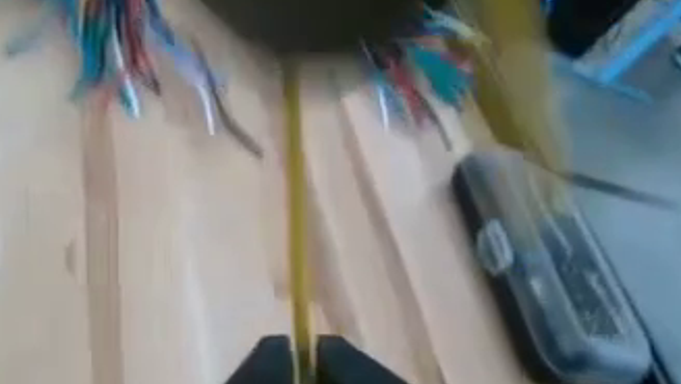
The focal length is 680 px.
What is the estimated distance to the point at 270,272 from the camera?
1.008ft

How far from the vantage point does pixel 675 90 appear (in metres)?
3.584

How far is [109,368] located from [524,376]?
0.221m

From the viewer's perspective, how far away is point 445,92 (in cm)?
50.8

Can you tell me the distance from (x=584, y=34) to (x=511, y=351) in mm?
2910

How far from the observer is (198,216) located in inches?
11.99

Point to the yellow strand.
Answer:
(295, 281)

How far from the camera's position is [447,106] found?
1.646ft

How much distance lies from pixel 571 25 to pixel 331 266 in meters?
2.952

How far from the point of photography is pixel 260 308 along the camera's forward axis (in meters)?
0.290

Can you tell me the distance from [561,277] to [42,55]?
290mm

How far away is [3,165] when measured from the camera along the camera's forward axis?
26.2 centimetres

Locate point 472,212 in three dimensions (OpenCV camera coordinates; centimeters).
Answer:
(7.5, 1.3, 41.4)

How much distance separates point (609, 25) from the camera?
3023 mm

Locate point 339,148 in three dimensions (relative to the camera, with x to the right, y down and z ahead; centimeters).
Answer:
(-0.2, -2.5, 40.1)

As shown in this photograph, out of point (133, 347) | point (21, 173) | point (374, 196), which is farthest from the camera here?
point (374, 196)

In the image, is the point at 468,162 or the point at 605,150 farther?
the point at 605,150

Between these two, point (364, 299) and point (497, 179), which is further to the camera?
point (497, 179)
